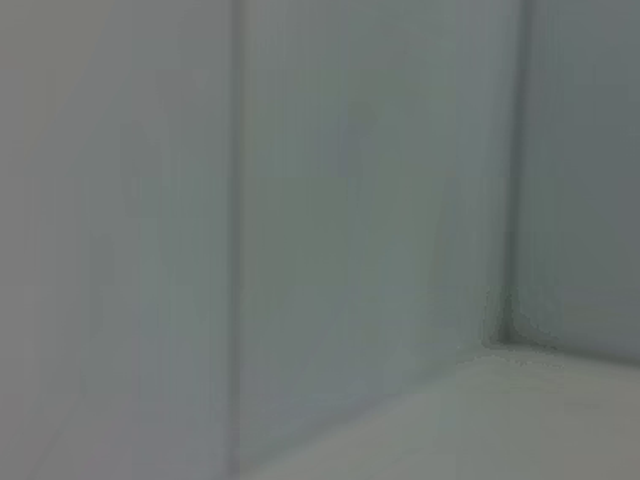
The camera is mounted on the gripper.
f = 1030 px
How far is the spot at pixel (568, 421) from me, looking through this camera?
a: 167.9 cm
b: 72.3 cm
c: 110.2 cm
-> b
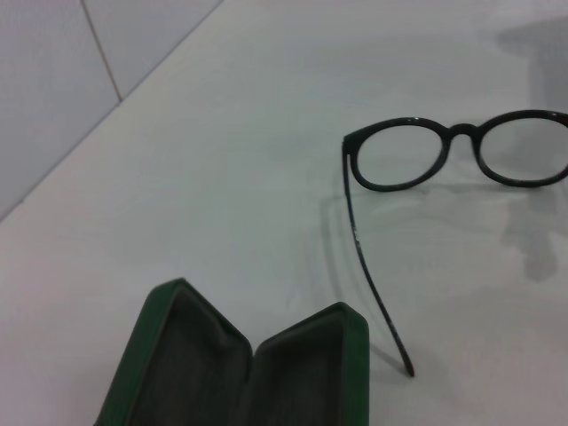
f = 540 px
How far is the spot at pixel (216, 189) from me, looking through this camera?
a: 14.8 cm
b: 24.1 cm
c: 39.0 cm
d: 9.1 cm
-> c
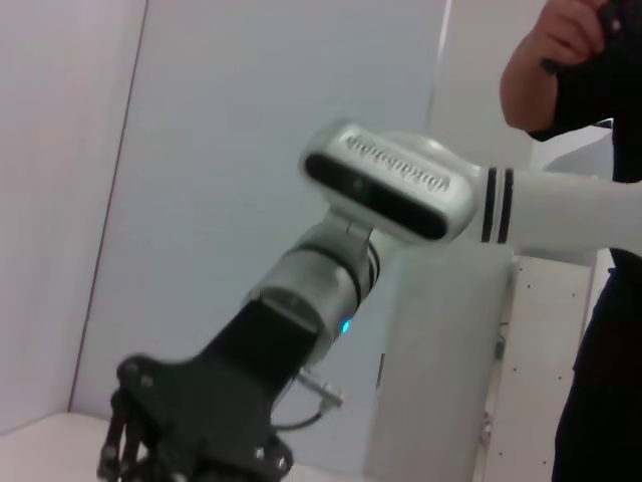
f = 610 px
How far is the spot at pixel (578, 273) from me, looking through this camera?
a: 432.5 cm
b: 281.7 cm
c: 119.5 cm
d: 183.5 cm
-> d
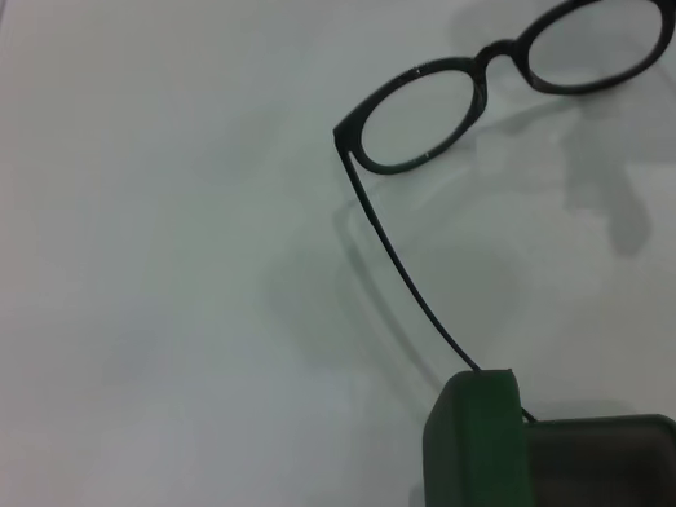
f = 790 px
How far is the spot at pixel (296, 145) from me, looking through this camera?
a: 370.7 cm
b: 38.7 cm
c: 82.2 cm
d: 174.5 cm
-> b
